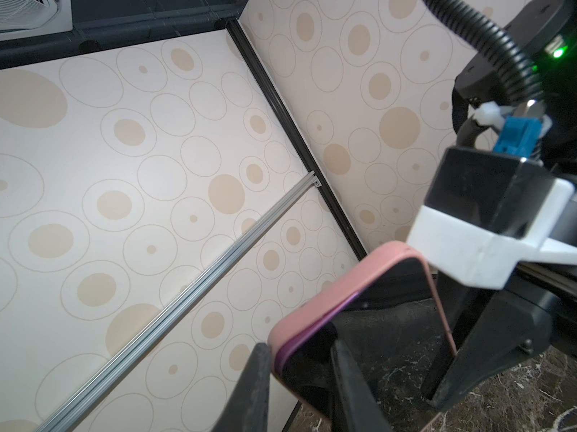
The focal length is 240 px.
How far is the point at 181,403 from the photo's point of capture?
54.4 centimetres

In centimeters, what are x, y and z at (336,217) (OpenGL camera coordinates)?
(18.4, -0.7, -90.9)

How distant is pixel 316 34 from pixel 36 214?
2.352ft

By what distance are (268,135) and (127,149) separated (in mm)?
397

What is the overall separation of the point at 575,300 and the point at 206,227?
0.63 m

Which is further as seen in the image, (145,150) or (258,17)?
(258,17)

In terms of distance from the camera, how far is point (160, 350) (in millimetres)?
536

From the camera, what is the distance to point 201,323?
0.59 metres

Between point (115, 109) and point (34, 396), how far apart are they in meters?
0.52

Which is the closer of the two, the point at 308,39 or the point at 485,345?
the point at 485,345

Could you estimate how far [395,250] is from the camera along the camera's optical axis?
9.5cm

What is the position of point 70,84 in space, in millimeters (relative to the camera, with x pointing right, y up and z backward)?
(-442, 252, -516)

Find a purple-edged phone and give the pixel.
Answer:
[388, 318]

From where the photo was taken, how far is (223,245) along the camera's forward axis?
2.147 feet

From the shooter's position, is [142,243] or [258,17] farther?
[258,17]

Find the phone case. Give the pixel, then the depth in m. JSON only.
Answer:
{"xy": [334, 295], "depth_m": 0.097}

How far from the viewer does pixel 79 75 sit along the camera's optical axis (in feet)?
1.73

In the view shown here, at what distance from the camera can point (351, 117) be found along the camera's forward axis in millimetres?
697

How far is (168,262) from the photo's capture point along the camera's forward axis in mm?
571
